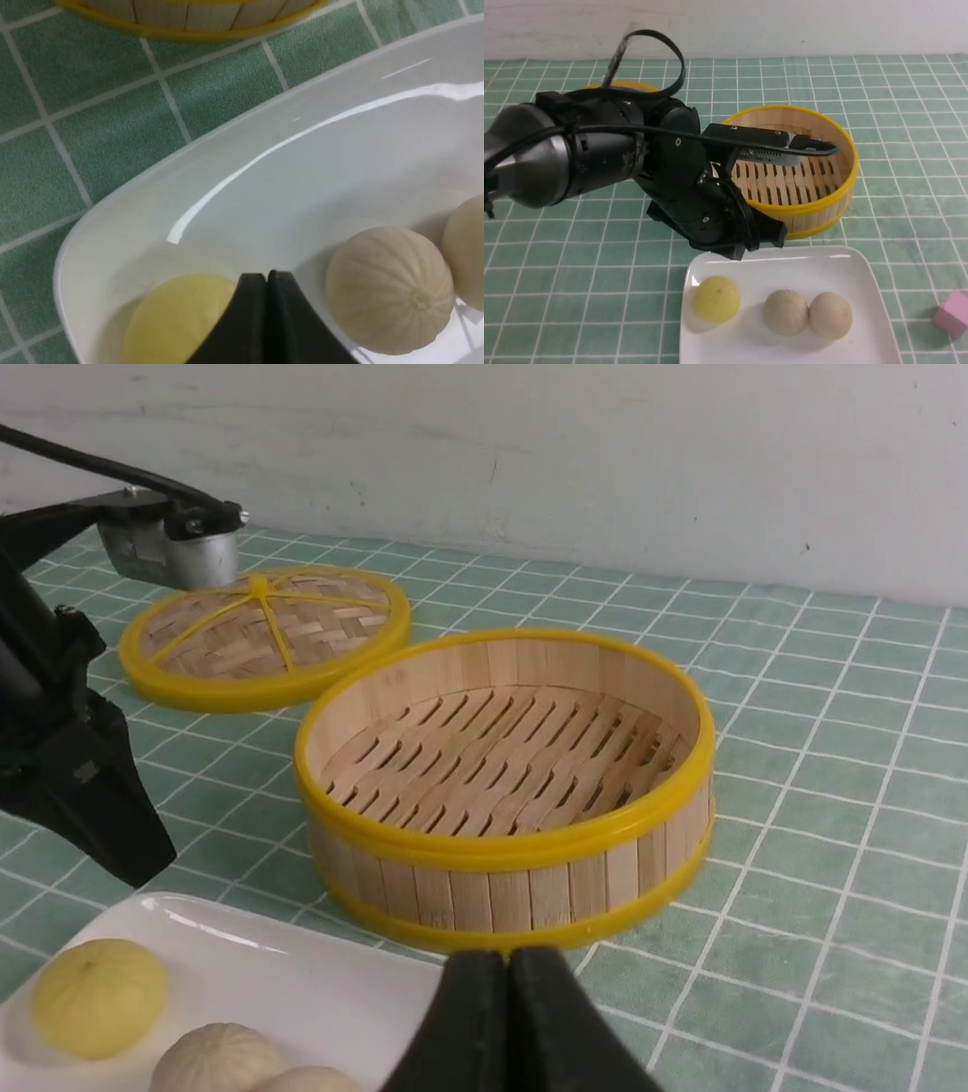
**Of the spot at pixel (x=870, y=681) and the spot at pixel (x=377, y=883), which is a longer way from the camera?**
The spot at pixel (x=870, y=681).

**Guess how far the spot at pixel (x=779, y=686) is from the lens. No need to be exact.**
69 centimetres.

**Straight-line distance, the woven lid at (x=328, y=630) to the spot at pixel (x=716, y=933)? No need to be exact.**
39 centimetres.

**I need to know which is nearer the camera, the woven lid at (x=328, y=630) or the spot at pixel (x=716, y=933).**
The spot at pixel (x=716, y=933).

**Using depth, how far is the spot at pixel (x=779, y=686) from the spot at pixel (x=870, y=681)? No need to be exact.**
6 centimetres.

